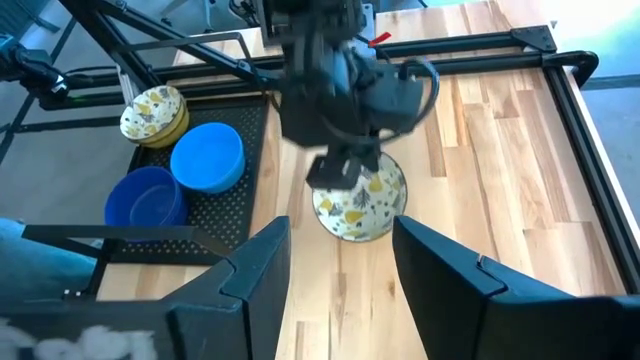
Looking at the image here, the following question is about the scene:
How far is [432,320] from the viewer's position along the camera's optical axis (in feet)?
0.265

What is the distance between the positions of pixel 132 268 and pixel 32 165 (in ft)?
6.401

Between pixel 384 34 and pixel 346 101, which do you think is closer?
pixel 346 101

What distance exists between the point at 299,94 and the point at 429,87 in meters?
0.409

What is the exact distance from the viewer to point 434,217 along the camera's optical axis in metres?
0.468

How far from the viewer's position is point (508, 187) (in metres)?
0.470

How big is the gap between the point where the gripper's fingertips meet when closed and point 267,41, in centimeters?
21.8

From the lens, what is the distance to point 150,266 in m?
0.508

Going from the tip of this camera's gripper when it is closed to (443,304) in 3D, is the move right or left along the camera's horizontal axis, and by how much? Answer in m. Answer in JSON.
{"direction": "right", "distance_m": 0.019}

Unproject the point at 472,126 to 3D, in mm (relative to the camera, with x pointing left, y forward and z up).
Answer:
(-251, 526, 84)

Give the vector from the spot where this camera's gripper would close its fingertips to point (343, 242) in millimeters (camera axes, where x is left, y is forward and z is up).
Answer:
(-26, 366, -75)

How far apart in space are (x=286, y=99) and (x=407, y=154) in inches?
12.56

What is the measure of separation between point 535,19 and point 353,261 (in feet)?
1.850

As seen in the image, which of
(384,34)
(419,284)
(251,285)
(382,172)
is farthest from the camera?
(384,34)

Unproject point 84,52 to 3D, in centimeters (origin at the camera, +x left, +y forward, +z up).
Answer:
(168.8, 232.1, 90.7)

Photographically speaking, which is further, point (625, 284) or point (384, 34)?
point (384, 34)

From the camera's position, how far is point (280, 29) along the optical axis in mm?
268

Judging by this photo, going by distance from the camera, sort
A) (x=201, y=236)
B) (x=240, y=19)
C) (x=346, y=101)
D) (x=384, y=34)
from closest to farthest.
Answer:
(x=346, y=101)
(x=201, y=236)
(x=384, y=34)
(x=240, y=19)

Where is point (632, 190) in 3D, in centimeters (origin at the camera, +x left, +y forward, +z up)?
(-122.3, 125.1, -4.9)

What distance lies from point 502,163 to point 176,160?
508 millimetres

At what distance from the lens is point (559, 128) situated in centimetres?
49.9

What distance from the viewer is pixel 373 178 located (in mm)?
451

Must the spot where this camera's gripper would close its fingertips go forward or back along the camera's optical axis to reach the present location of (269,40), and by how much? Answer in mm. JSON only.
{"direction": "forward", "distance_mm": 163}

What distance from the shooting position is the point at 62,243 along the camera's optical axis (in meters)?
0.432

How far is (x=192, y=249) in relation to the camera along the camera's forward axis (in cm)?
50.6

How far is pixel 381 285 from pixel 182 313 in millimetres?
436

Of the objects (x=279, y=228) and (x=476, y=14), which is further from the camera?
(x=476, y=14)
